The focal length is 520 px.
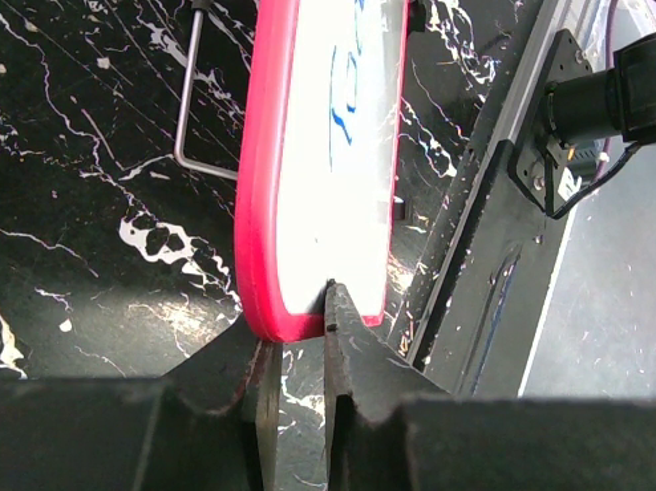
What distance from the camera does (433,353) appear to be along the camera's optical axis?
40.8 centimetres

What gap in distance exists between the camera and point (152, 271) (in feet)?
0.900

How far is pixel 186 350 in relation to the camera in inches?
11.22

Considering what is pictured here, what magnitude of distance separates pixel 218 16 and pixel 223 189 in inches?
4.14

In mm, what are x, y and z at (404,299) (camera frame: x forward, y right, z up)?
(396, 57, -41)

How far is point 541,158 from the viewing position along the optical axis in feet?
1.650

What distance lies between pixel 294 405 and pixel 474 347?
182 millimetres

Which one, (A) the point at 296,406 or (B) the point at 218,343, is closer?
(B) the point at 218,343

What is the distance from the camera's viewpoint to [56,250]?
0.246 metres

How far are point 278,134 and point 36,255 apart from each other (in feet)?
0.673

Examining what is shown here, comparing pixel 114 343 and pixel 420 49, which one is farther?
pixel 420 49

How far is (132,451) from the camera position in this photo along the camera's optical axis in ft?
0.116

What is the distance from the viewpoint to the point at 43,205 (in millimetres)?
243

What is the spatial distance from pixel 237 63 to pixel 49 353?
0.638 ft

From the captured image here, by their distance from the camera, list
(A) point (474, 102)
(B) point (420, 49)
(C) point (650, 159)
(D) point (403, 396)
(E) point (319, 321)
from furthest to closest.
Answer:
(C) point (650, 159) → (A) point (474, 102) → (B) point (420, 49) → (E) point (319, 321) → (D) point (403, 396)

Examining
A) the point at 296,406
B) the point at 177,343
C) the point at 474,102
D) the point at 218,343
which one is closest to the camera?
the point at 218,343

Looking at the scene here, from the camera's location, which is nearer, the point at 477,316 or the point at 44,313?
the point at 44,313

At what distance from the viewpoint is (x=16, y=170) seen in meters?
0.236

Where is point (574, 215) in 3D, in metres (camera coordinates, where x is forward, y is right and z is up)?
(0.548, 0.257, 0.031)

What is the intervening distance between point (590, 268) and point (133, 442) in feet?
1.978

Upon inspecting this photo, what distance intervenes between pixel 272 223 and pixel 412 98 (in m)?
0.352

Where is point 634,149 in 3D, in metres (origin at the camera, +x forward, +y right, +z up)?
(0.461, 0.269, 0.085)

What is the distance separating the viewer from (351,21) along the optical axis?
0.145m
